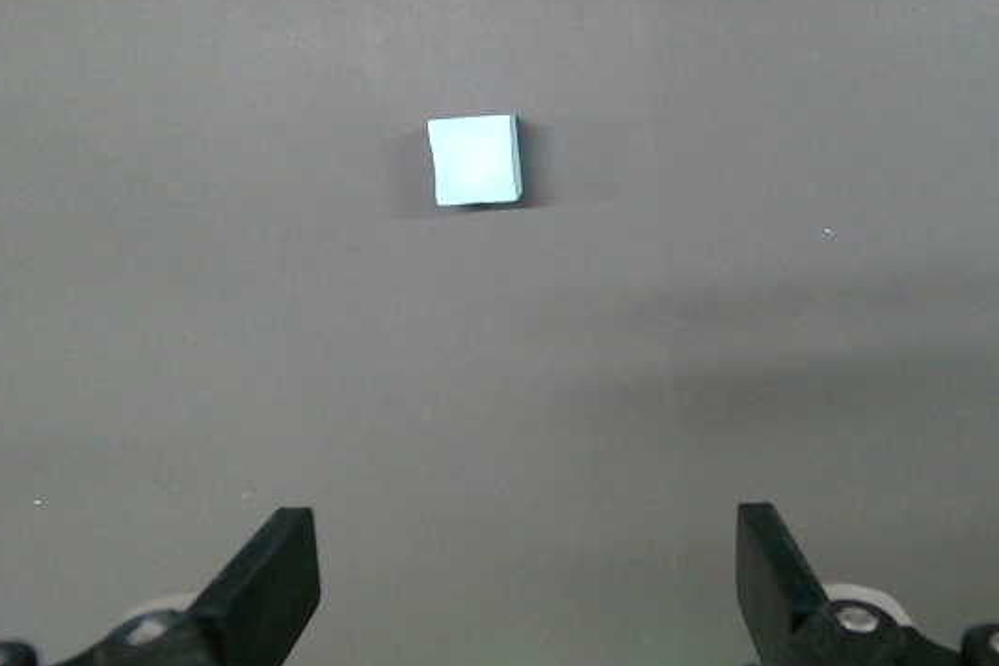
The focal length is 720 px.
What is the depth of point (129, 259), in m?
0.60
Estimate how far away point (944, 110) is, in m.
0.57
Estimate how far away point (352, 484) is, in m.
0.64
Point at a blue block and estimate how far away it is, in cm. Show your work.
Location: (477, 149)
Edge pixels: (472, 118), (478, 204)
Size in pixels = √((478 - 472)² + (204 - 118)²) = 86 px
Physical size ≈ 6.1 cm
Depth = focal length × physical size / size in pixels = 720 × 6.1 / 86 = 51.1 cm
